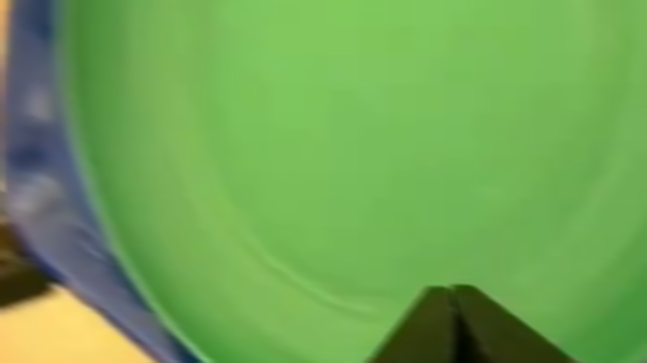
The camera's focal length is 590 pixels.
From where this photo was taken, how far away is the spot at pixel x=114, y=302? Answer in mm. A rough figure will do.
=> 299 mm, roughly.
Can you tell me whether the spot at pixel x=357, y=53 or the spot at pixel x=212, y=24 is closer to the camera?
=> The spot at pixel x=357, y=53 is closer to the camera.
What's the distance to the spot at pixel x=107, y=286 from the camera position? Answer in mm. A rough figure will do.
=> Roughly 304 mm.
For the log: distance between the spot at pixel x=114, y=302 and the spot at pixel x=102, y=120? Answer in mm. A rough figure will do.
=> Best guess: 94 mm.
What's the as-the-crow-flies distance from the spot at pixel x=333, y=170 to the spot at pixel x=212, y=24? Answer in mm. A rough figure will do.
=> It comes to 84 mm.
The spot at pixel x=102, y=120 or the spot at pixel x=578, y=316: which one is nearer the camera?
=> The spot at pixel x=578, y=316.
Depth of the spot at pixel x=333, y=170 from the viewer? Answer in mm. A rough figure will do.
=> 234 mm, roughly.
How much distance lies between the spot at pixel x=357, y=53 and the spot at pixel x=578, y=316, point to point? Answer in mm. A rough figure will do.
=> Somewhere around 123 mm.
